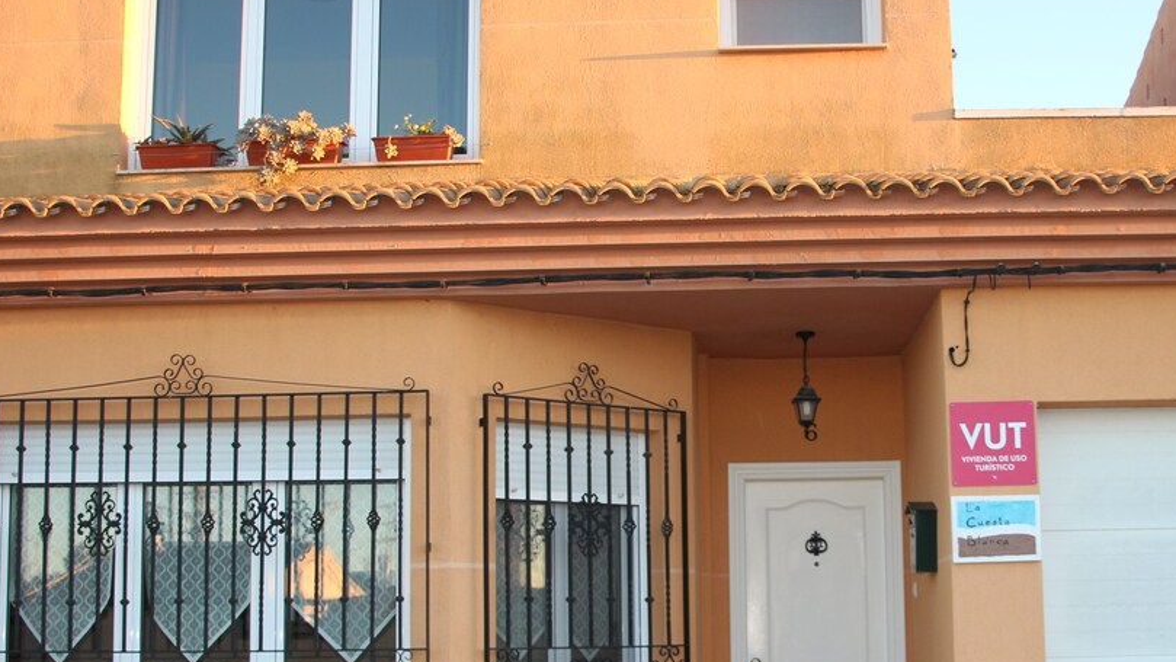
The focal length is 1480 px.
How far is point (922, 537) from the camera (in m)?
8.047
